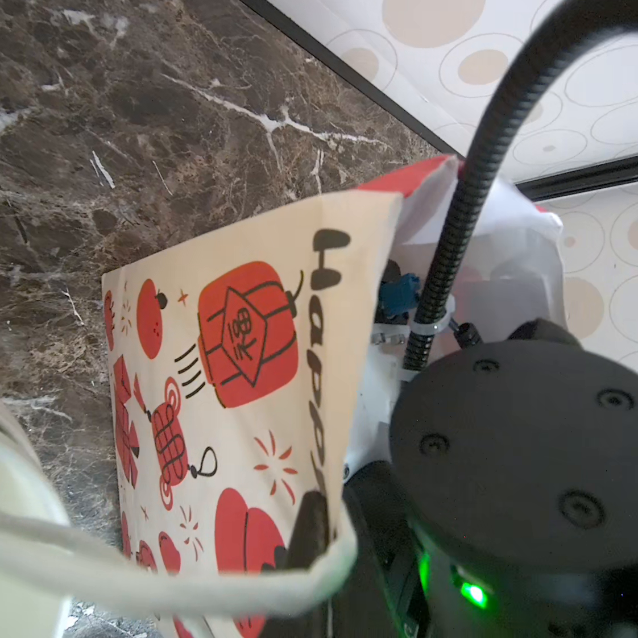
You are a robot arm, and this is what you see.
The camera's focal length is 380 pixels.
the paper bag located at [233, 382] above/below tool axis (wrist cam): 0.3 centimeters up.
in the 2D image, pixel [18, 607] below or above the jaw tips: Below.
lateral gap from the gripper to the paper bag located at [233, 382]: 3.2 centimeters to the left.
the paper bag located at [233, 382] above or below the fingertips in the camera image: Above.
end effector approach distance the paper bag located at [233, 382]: 4.4 centimeters.
